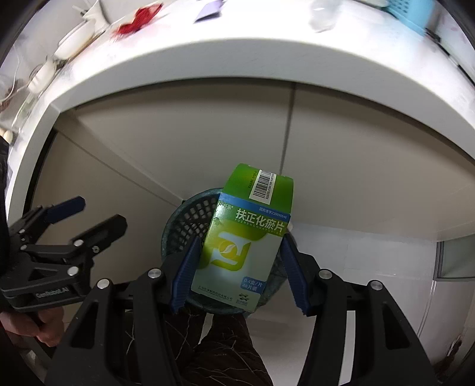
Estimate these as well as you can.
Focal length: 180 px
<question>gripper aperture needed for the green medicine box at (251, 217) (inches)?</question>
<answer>1.8</answer>
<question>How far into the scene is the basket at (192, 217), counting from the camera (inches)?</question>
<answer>17.4</answer>
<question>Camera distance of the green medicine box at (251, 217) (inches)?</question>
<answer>4.5</answer>
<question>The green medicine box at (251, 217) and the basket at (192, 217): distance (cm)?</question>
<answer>35.6</answer>
